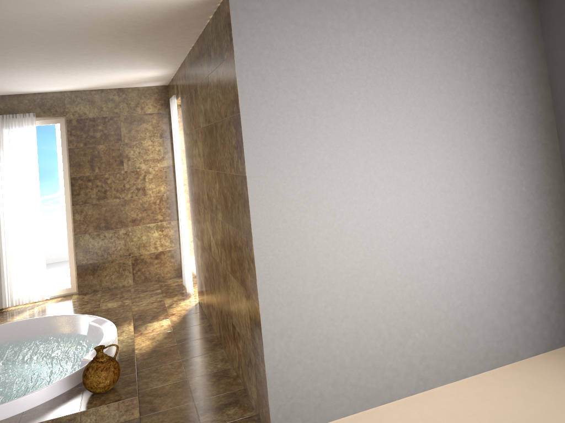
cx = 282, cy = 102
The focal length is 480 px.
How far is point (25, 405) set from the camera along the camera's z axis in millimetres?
2924

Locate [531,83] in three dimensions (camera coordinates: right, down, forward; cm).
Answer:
(179, -13, 343)

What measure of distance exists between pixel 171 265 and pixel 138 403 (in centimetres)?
324

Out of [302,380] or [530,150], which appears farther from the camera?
[530,150]

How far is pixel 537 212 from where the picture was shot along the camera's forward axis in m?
3.32

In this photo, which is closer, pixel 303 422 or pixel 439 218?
pixel 303 422

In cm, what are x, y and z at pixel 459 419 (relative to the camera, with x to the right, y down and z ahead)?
(96, 173, 259)

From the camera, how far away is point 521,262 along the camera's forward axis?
127 inches

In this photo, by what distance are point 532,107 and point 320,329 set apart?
2.13m

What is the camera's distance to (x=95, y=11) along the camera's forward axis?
114 inches

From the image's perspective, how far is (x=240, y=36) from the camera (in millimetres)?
2770

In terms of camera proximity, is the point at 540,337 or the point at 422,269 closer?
the point at 422,269

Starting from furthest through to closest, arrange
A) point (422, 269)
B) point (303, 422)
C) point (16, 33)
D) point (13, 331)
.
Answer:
1. point (13, 331)
2. point (16, 33)
3. point (422, 269)
4. point (303, 422)

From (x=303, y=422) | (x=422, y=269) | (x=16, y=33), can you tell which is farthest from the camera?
(x=16, y=33)

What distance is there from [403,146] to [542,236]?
4.11 ft

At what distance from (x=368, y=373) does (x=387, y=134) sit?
1414mm

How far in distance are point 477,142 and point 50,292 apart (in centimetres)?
525

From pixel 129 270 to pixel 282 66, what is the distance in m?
4.35

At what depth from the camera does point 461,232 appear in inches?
122

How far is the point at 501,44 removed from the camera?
338 cm

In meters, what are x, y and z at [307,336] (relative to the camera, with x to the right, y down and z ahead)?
(0.14, 1.33, 2.70)

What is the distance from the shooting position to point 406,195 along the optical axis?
3004mm

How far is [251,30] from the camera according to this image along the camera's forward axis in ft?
9.17
